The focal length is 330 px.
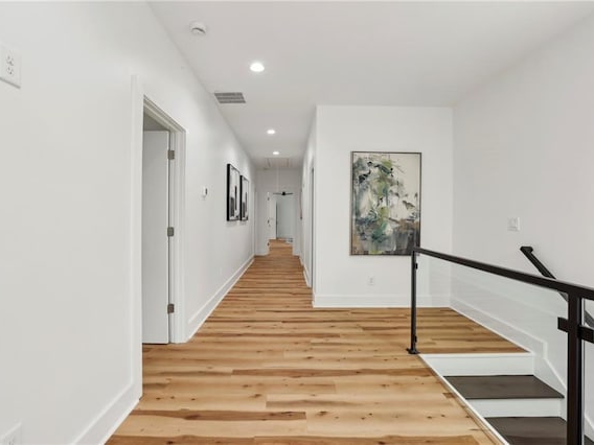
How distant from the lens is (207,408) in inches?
82.1

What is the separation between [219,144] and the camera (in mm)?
4542

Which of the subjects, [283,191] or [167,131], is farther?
[283,191]

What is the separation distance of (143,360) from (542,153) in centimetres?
392

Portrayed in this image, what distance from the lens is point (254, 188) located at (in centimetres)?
985

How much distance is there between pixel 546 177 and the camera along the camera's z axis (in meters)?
2.92

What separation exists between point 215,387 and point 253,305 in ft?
7.18

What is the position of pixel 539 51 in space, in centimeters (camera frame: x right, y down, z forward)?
(216, -152, 297)

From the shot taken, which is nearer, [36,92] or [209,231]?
[36,92]

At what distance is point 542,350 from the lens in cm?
210

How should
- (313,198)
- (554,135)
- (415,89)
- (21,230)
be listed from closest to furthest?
(21,230) < (554,135) < (415,89) < (313,198)

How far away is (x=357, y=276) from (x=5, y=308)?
3833 millimetres

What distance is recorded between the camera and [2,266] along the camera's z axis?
113 centimetres

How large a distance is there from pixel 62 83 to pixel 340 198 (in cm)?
343

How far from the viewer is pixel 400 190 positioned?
4.46 metres

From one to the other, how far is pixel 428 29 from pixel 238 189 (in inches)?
169

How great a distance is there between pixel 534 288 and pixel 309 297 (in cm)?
350

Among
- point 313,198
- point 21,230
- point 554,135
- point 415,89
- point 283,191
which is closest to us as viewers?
point 21,230

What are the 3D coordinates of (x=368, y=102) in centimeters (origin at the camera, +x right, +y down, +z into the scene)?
(93, -156, 428)

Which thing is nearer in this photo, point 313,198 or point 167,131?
point 167,131

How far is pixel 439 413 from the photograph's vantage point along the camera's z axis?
6.90ft

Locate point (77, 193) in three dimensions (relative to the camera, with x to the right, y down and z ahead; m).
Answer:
(-1.04, -0.14, 1.52)

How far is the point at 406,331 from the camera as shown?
11.6 ft
